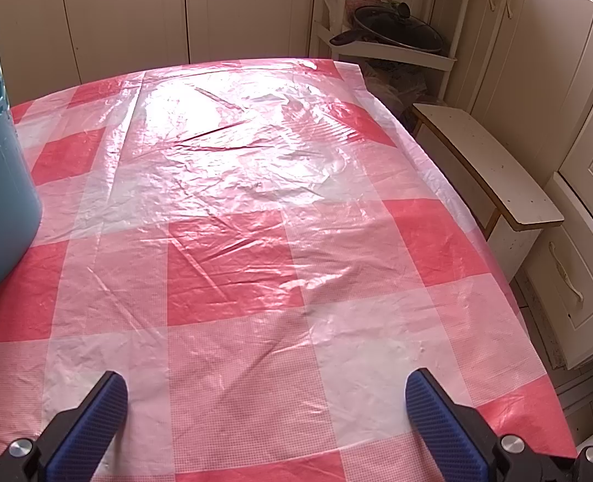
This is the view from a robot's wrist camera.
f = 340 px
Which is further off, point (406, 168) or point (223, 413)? point (406, 168)
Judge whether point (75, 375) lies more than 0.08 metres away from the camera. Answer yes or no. yes
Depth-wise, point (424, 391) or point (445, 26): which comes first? point (424, 391)
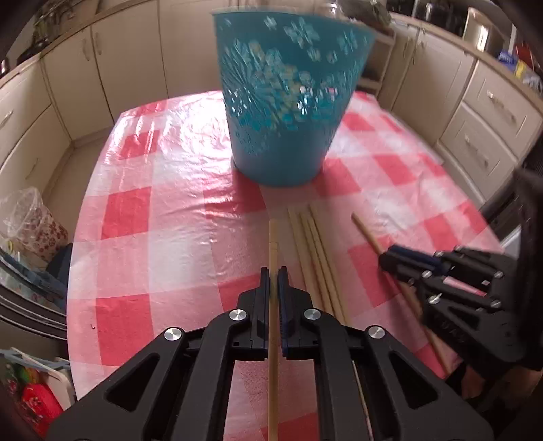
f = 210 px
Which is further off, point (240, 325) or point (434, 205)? point (434, 205)
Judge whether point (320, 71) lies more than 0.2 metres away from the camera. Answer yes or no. no
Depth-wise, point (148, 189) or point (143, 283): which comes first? point (143, 283)
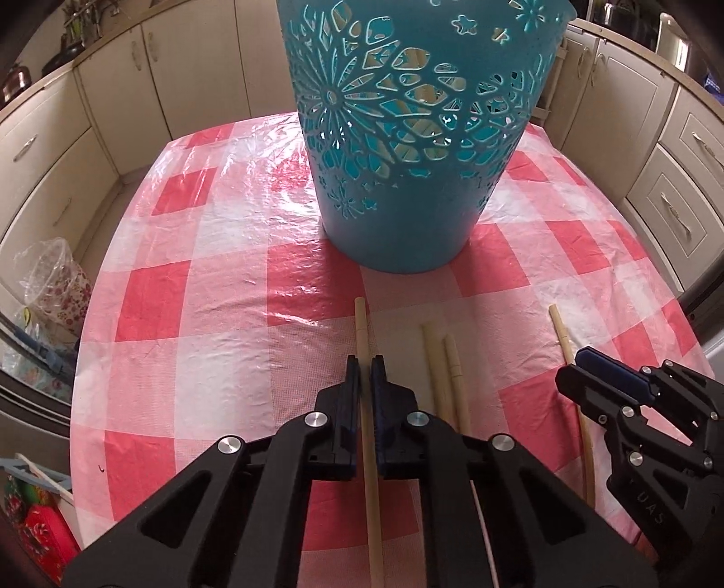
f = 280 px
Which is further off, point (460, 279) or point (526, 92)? point (460, 279)
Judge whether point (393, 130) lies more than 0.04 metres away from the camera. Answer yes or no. yes
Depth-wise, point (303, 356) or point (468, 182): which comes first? point (468, 182)
